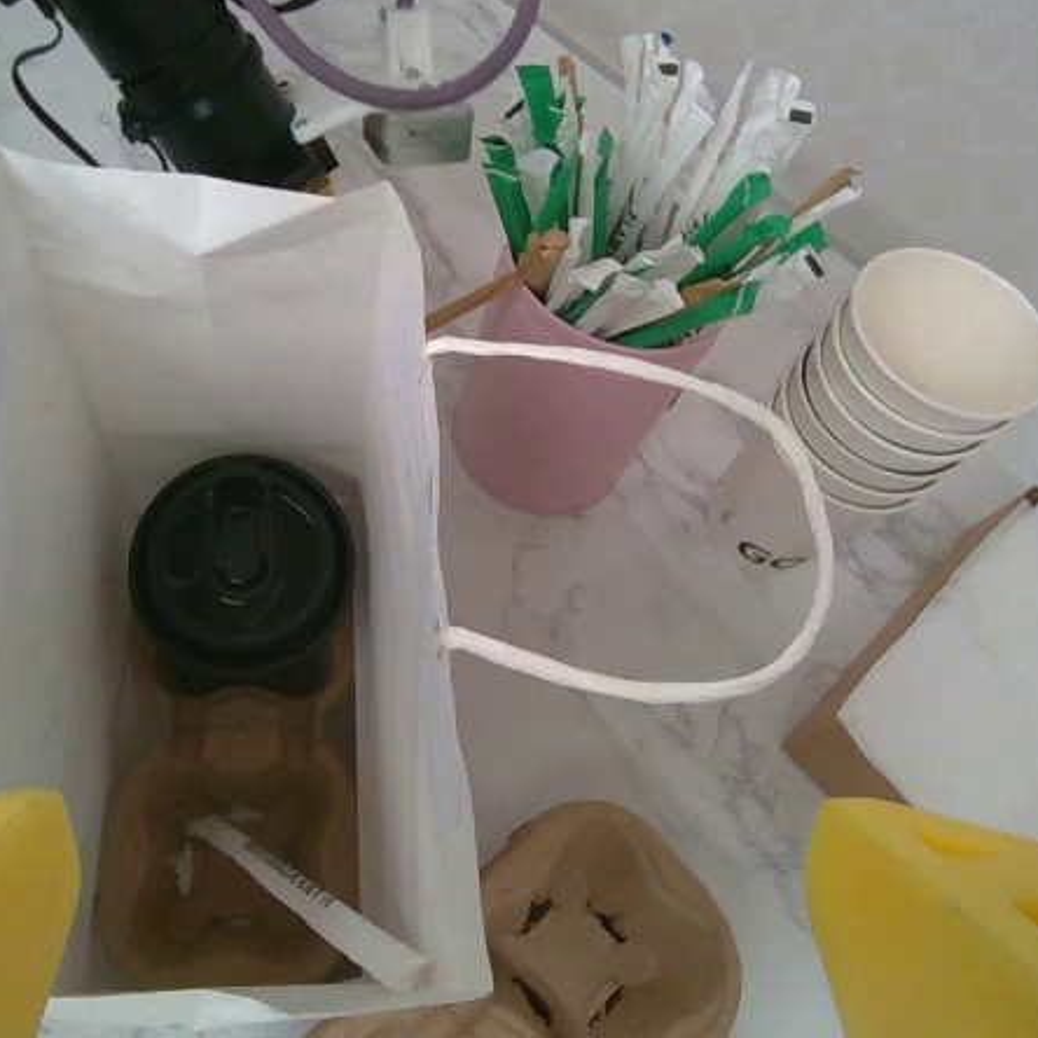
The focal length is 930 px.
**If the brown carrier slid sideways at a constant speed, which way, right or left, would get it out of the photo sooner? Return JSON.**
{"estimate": "left"}

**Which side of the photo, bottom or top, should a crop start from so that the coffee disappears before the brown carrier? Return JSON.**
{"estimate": "top"}

